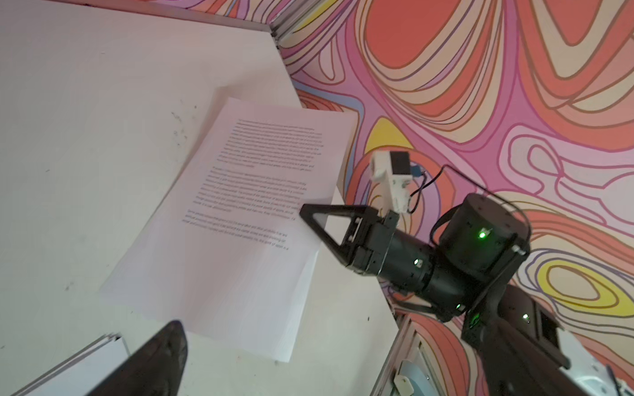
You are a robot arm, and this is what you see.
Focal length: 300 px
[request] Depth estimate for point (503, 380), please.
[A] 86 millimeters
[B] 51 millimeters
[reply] A
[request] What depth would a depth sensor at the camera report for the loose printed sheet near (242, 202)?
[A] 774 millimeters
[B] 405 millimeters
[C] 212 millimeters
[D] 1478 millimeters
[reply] B
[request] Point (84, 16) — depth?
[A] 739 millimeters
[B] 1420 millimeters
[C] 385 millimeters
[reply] C
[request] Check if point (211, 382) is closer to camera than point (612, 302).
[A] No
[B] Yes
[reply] B
